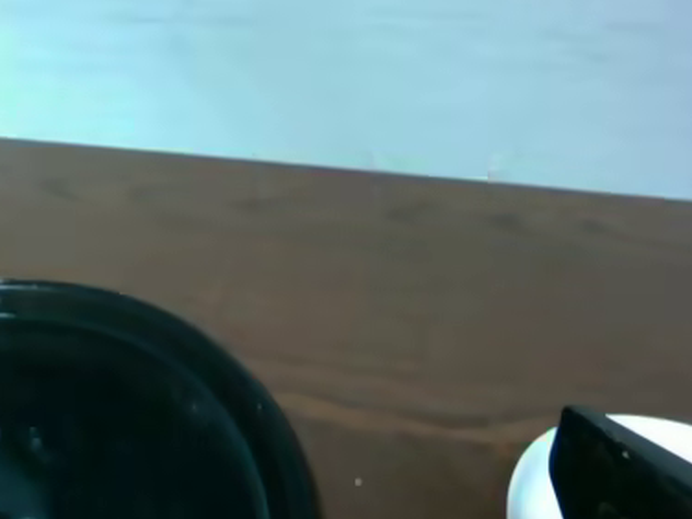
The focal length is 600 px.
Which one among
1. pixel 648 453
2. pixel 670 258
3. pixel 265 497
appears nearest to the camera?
pixel 648 453

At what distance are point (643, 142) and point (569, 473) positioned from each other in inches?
20.42

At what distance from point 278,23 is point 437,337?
0.32 meters

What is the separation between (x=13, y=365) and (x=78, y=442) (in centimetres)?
7.4

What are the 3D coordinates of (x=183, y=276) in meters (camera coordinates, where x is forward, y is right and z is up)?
(0.419, -0.118, -0.013)

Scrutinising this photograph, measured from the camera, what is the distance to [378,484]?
0.946ft

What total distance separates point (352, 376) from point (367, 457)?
0.06 m

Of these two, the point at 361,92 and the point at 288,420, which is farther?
the point at 361,92

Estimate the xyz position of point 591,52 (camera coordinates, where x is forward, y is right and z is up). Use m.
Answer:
(0.517, 0.196, 0.169)

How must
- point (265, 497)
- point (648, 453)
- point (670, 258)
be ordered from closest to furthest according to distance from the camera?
1. point (648, 453)
2. point (265, 497)
3. point (670, 258)

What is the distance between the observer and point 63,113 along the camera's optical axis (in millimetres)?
591

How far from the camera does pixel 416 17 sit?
20.28 inches

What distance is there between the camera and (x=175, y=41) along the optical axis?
54.3 centimetres

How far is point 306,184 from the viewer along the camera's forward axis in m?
0.56

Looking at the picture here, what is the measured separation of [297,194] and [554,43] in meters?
0.24

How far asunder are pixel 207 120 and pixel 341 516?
421mm

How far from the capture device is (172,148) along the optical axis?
0.60 m

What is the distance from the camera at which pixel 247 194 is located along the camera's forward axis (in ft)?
1.76

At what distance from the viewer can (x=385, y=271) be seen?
445 millimetres

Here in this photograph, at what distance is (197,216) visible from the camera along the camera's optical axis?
19.60 inches

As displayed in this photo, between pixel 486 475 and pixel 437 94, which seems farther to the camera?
pixel 437 94

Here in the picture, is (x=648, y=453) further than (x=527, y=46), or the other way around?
(x=527, y=46)

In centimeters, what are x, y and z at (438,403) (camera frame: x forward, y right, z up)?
(33.7, 4.8, -7.8)
